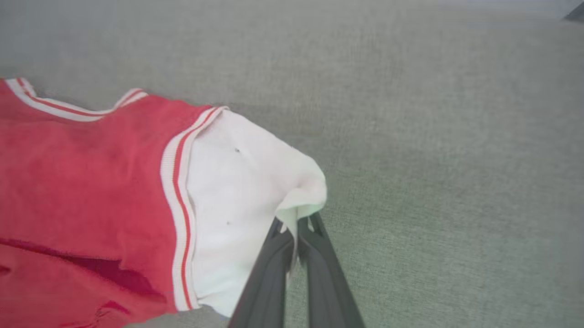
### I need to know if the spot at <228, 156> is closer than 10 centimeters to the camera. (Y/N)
N

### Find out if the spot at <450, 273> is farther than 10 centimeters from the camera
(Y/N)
Y

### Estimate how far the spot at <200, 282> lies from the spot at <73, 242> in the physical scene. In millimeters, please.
About 101 millimeters apart.

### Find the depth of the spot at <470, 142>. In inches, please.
I'd say 6.4 inches.

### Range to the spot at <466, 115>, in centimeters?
It's about 16.7 centimeters away.

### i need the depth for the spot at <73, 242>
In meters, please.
About 0.159 meters.

